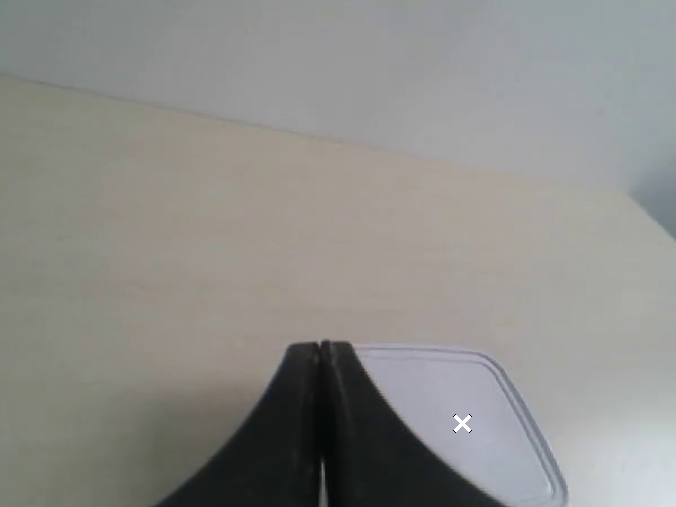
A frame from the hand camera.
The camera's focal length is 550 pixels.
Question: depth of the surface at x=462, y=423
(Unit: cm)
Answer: Around 46.2 centimetres

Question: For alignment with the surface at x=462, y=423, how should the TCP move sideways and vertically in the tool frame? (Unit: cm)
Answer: Right 12.2 centimetres / down 23.6 centimetres

